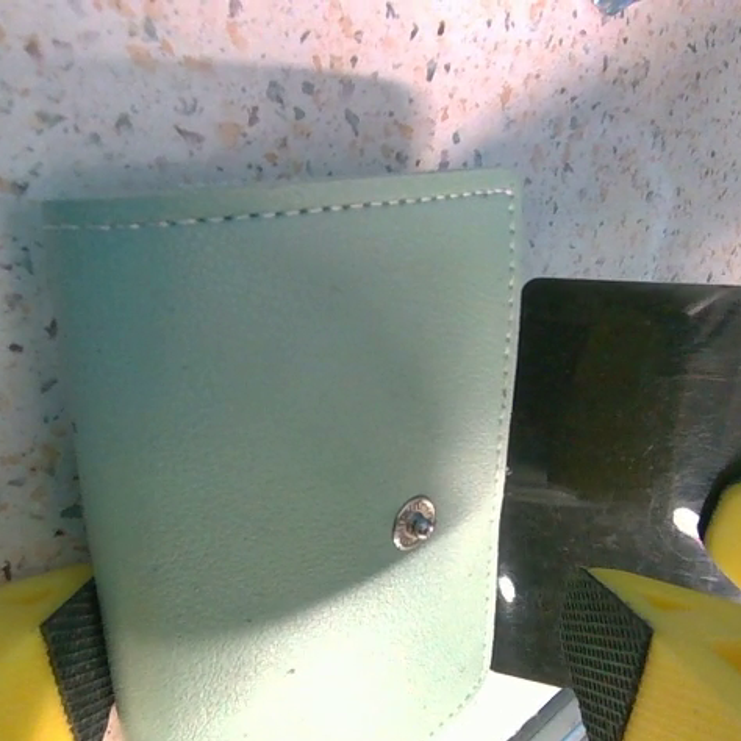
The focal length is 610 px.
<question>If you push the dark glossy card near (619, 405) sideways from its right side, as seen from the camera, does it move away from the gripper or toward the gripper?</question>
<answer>Toward the gripper.</answer>
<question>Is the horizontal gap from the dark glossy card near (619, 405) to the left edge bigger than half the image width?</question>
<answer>Yes.</answer>
